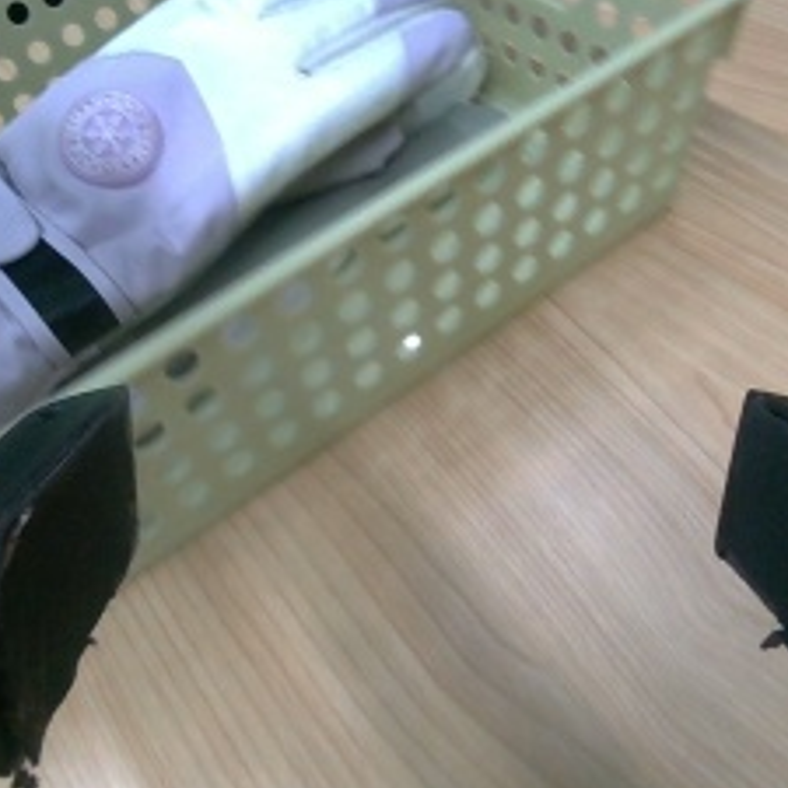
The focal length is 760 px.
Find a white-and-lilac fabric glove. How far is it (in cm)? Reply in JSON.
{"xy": [257, 92], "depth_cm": 22.4}
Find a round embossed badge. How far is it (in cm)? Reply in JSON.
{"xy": [113, 131], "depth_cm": 21.0}
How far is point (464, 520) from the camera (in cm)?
21.4
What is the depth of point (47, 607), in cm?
7.2
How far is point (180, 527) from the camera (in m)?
0.215
